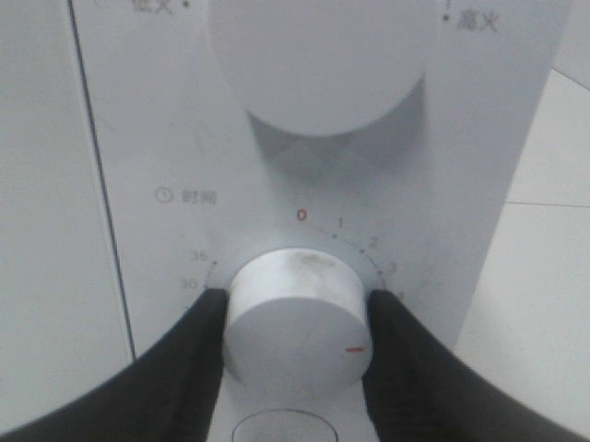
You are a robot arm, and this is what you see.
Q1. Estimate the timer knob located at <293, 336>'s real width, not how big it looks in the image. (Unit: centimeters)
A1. Approximately 3.2 centimeters

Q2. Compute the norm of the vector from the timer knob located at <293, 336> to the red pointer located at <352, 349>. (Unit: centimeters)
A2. Approximately 1.4 centimeters

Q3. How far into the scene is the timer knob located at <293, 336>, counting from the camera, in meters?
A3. Approximately 0.105 meters

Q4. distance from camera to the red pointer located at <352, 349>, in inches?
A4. Approximately 4.2 inches

